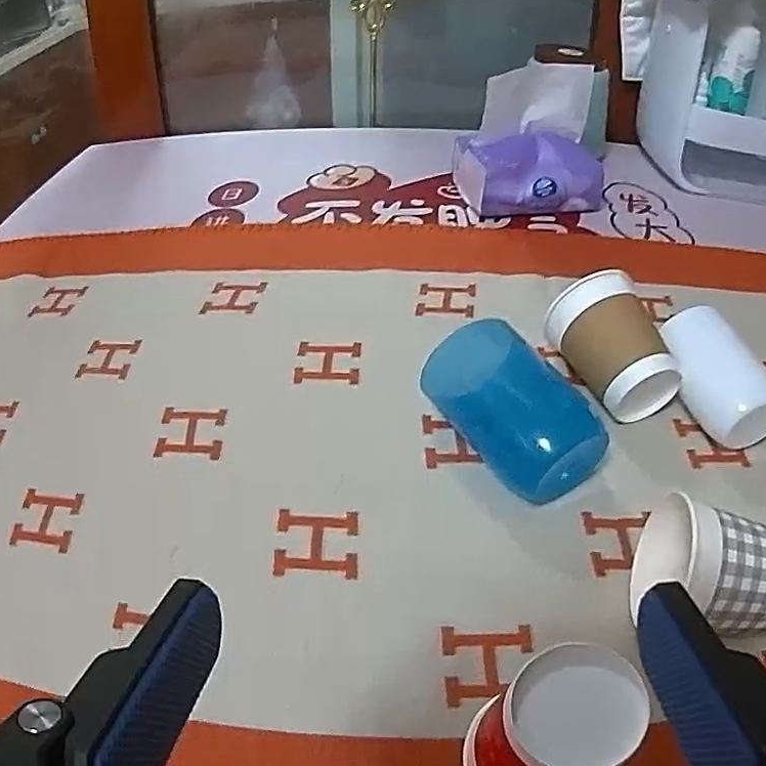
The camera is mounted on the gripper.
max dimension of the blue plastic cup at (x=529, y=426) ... 11.7 cm
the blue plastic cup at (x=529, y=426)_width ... 6.7 cm
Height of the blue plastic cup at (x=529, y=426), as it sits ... 6.2 cm
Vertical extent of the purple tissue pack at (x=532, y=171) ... 7.0 cm
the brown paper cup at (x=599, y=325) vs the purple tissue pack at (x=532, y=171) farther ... The purple tissue pack
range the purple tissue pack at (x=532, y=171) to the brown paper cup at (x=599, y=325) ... 26.7 cm
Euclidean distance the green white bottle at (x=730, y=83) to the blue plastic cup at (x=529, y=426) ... 55.6 cm
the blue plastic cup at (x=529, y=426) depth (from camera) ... 35.0 cm
